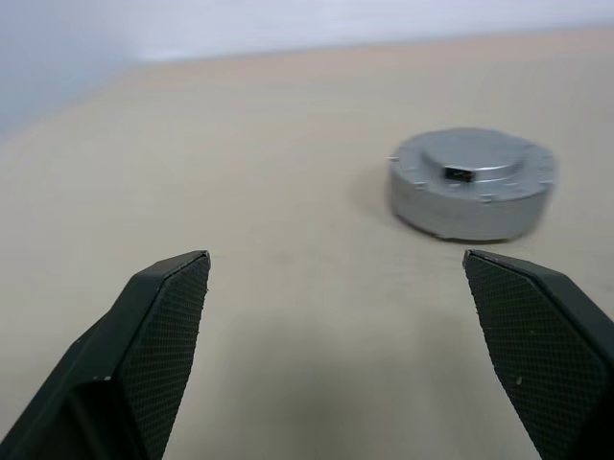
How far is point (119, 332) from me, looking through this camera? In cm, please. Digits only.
6.1
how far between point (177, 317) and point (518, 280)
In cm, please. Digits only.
7.0
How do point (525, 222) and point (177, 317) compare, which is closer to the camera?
point (177, 317)
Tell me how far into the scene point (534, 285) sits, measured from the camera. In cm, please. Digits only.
7.2
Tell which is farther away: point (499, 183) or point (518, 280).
point (499, 183)
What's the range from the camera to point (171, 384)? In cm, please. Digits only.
7.2
